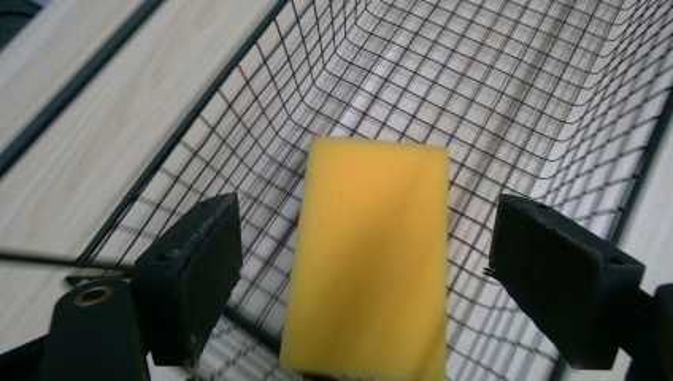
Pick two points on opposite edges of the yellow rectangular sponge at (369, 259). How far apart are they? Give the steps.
Real size ~ 6.9 cm
Endpoints: (294, 253), (447, 267)
Apparent size = sqrt((447 - 294)**2 + (267 - 253)**2) = 154 px
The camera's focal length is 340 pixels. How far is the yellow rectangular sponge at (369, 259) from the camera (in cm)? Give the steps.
Depth = focal length * real size / apparent size = 340 * 6.9 / 154 = 15.2 cm
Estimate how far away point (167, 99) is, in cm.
22.4
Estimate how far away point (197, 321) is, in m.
0.069
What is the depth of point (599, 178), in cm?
19.2
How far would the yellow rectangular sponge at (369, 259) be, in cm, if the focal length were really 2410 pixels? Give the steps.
Depth = focal length * real size / apparent size = 2410 * 6.9 / 154 = 108.0 cm
